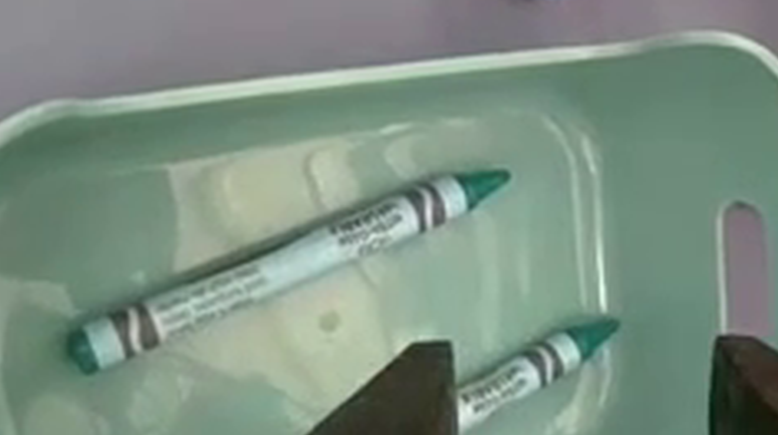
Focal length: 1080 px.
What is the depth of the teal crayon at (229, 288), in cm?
21.1
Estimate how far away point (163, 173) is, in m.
0.195
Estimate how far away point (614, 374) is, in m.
0.246
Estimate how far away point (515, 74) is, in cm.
20.1
